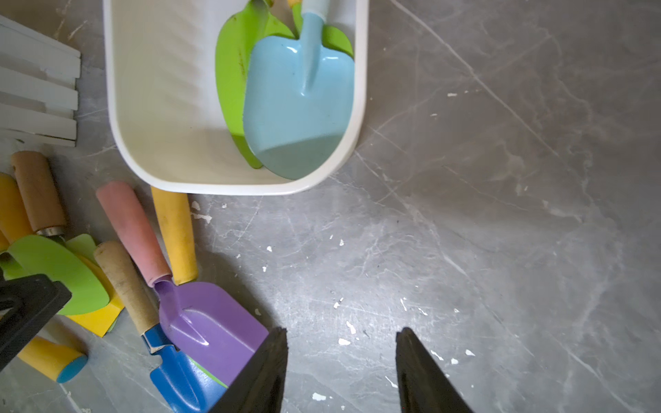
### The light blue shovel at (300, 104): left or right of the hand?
left

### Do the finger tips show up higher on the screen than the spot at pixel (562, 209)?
no

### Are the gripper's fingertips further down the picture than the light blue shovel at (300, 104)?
yes

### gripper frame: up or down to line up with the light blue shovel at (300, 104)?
up

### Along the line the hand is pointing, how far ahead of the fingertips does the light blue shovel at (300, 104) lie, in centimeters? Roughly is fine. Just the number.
12

